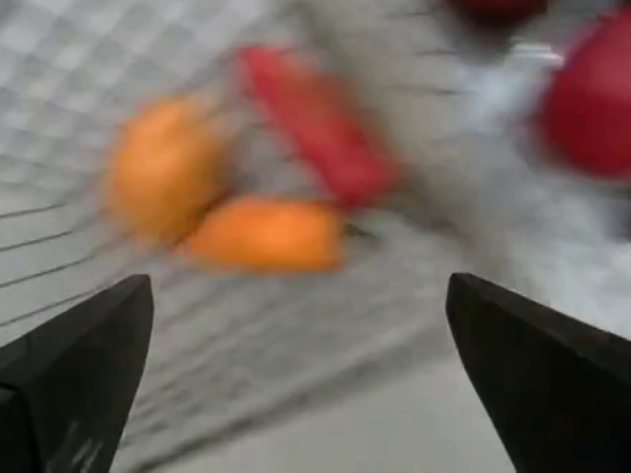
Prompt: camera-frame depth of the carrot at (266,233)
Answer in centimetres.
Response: about 25.5 centimetres

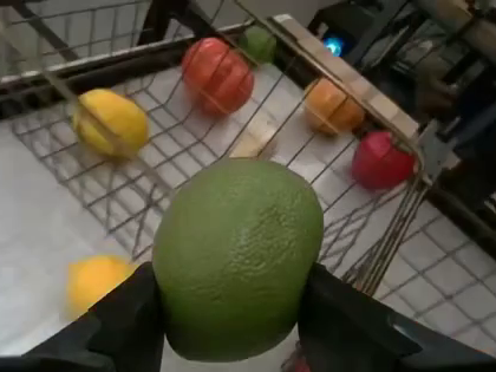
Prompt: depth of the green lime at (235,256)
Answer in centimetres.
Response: about 8.4 centimetres

